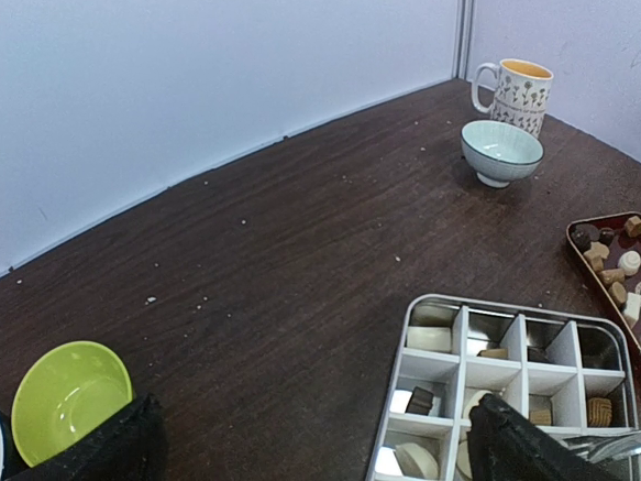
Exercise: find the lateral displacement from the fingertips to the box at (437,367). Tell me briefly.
Probably 82 millimeters to the right.
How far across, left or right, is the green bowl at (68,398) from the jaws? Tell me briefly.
Around 210 millimeters to the left.
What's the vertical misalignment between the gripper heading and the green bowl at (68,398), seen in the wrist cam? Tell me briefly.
Estimate: 145 millimeters down.
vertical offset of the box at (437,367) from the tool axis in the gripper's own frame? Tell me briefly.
Go 96 millimeters down.
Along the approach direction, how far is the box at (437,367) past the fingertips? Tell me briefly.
About 111 millimeters along the axis.
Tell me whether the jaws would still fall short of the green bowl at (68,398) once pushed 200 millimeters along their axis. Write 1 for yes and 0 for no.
0
